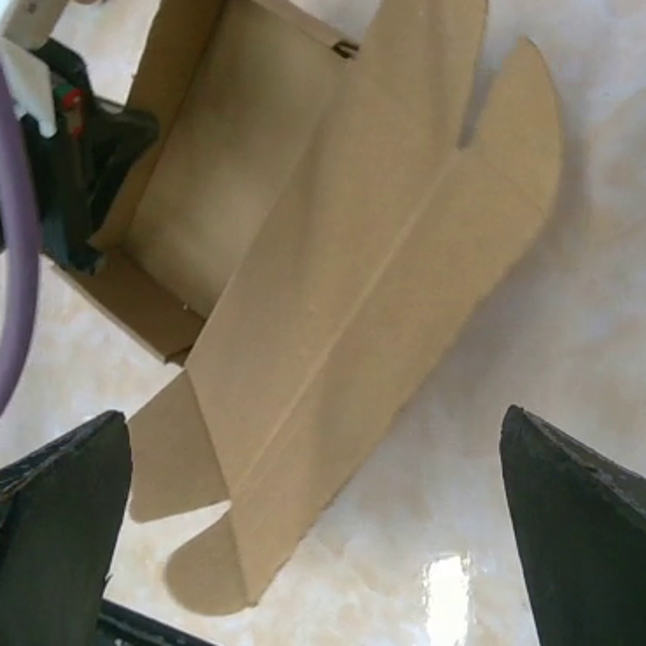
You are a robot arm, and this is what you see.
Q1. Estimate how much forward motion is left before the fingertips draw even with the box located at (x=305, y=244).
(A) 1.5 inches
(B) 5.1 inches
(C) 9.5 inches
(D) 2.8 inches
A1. B

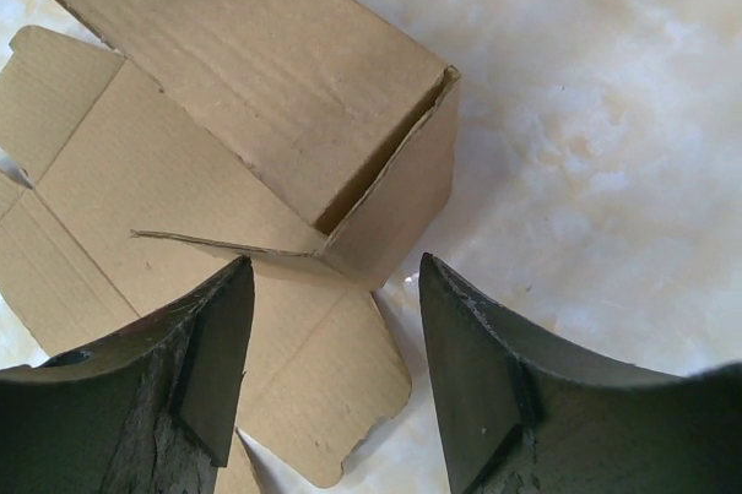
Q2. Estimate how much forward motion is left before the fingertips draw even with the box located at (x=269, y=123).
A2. 0.3 inches

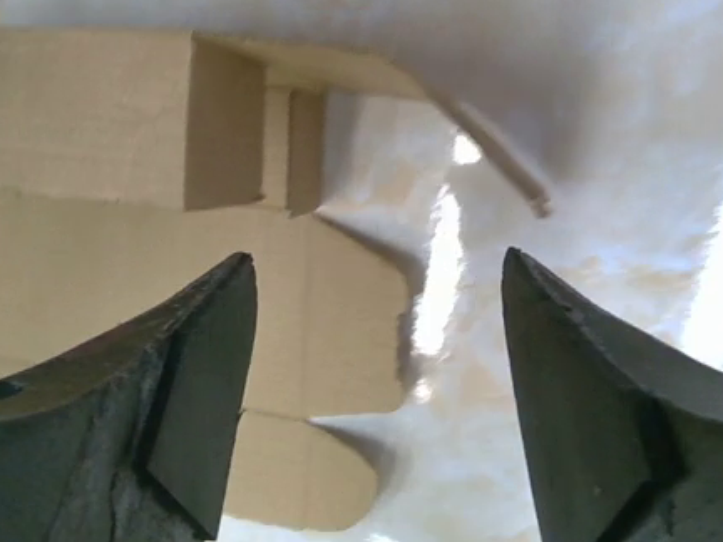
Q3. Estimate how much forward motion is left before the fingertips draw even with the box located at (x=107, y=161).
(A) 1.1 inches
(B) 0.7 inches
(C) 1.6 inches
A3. C

